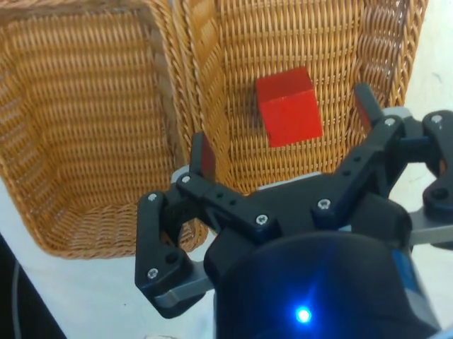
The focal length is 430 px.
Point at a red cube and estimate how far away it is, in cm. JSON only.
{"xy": [289, 107], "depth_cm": 38.3}
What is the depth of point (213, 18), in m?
0.38
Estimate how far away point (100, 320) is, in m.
0.69
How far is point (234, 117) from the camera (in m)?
0.45
